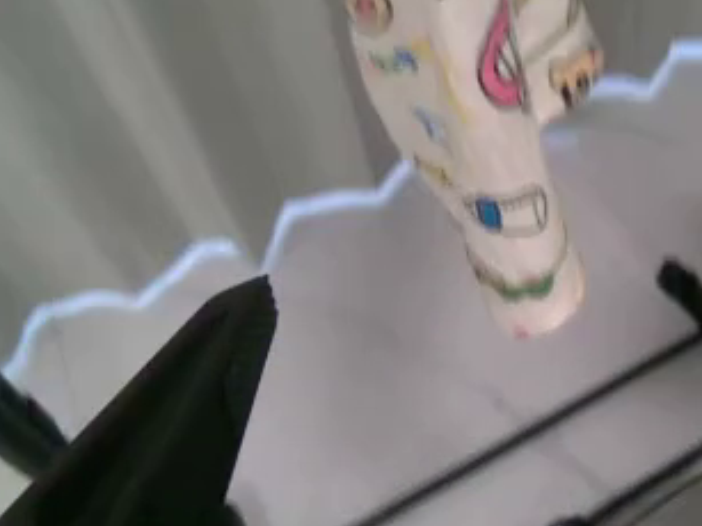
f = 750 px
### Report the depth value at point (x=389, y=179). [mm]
1267 mm

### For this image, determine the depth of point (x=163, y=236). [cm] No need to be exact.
118 cm

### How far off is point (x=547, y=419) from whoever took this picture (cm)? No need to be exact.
94 cm

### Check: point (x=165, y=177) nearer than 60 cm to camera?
no

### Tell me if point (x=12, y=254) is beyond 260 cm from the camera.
no

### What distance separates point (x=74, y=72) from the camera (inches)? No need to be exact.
39 in

